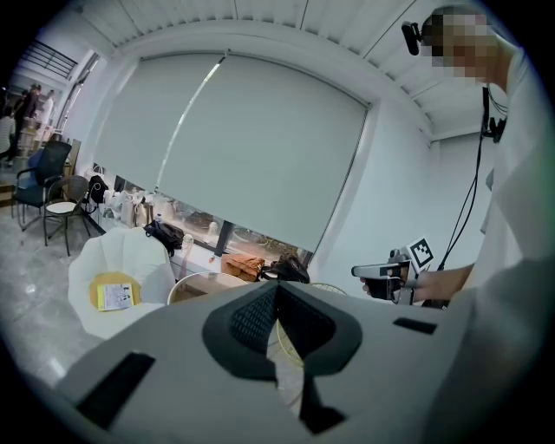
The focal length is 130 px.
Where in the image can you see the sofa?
(112, 255)

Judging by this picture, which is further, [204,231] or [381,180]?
[204,231]

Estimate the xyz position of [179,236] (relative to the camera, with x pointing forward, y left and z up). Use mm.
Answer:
(1023, 870, -152)

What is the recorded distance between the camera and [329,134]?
1.056m

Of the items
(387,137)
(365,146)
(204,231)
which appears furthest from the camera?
(204,231)

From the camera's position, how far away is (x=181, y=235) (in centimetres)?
105.8

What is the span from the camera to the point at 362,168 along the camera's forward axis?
99.9 cm

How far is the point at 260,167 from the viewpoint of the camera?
1.077 meters

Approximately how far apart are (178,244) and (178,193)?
0.472m

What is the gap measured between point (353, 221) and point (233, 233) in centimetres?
116.3

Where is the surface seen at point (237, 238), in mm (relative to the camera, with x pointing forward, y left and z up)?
(1428, 433, -217)

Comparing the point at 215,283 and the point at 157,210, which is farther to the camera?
the point at 157,210

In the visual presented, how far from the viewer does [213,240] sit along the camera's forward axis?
1.340 meters

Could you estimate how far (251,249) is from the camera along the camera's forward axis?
1.453m

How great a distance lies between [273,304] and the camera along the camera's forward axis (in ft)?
0.319

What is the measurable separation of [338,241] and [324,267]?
0.859ft

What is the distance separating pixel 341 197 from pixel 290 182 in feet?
1.660

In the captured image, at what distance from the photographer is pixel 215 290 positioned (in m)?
0.942
